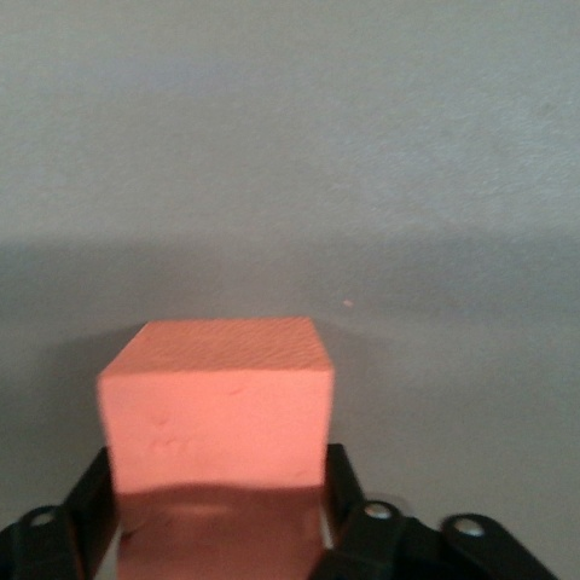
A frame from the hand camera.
Along the viewing direction, how far away is the orange block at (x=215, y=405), in m? Tell me briefly.

Somewhere near 0.119 m.

Looking through the wrist camera, do I go up or down to face the orange block head-on? Tell me briefly.

Up, toward the orange block.

